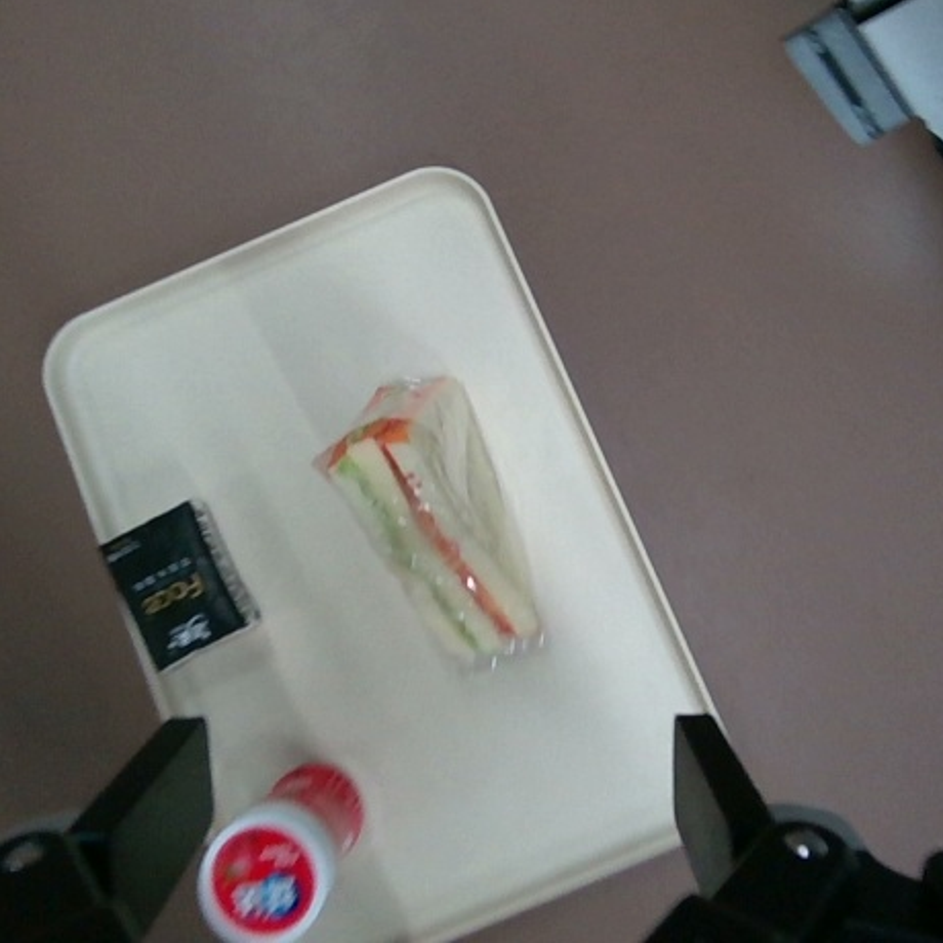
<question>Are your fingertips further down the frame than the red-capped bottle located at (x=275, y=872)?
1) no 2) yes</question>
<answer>1</answer>
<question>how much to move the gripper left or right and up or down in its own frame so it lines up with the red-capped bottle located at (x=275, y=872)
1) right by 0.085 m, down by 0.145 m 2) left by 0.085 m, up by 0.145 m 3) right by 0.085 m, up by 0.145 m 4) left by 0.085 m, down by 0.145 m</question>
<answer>4</answer>
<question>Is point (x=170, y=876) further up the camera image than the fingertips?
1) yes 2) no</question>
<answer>2</answer>
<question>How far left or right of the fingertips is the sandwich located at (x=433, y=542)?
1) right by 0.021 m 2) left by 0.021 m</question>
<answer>2</answer>
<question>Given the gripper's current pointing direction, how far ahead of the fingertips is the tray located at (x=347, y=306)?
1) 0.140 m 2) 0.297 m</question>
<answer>2</answer>
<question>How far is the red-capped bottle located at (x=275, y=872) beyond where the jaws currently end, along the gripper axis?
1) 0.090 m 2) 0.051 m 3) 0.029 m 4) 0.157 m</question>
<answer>4</answer>
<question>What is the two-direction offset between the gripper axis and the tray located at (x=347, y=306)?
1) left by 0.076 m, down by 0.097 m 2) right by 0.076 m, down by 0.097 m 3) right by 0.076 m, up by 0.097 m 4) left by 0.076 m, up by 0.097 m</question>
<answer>4</answer>
